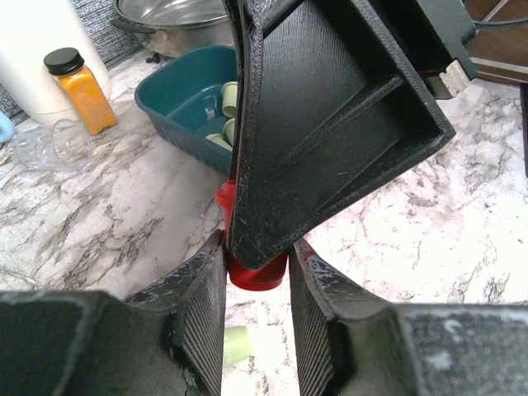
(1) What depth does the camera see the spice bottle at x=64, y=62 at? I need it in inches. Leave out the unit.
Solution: 15.0
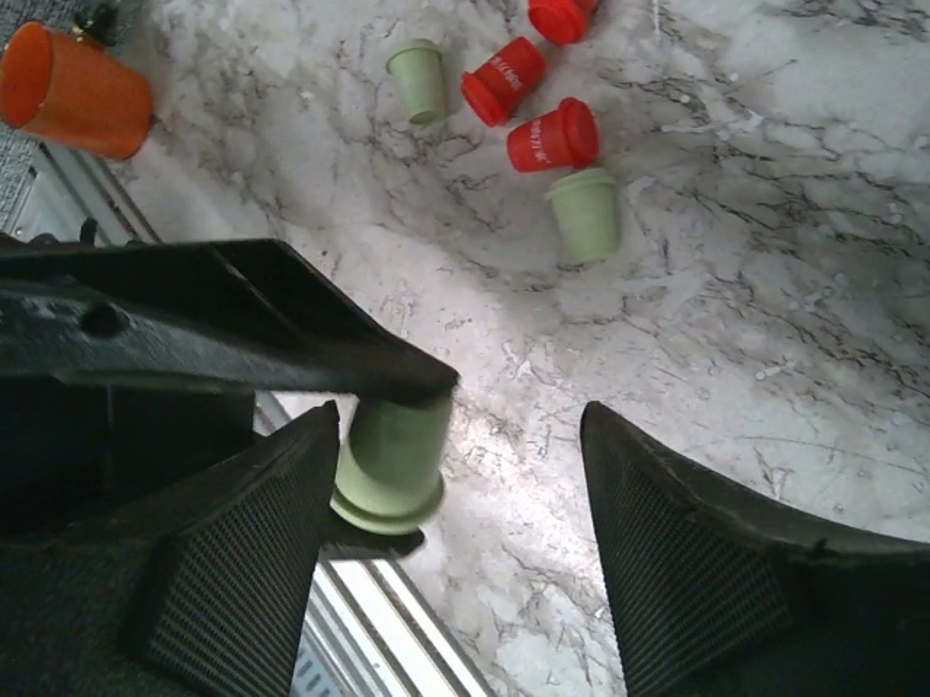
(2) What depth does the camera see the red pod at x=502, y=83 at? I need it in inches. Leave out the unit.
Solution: 12.2
